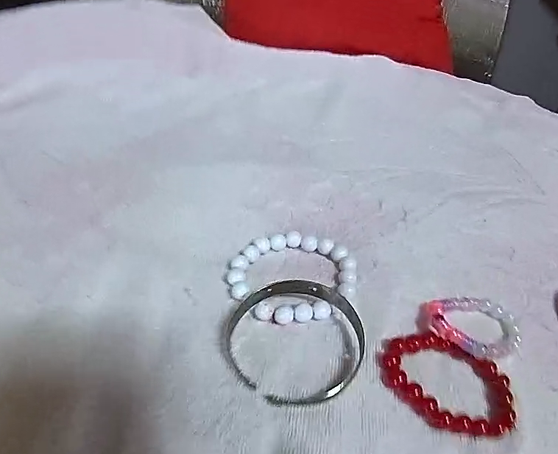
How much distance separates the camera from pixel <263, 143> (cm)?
Its depth is about 36.2 centimeters.
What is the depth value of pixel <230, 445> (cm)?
Roughly 16.5 centimeters from the viewpoint.
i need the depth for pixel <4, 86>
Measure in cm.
It's 47.0 centimeters away.
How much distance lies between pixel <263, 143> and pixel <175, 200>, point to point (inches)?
Just about 4.1 inches.
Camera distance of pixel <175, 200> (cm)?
Pixel <175, 200> sits about 29.0 centimeters away.
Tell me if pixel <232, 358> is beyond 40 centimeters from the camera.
nope
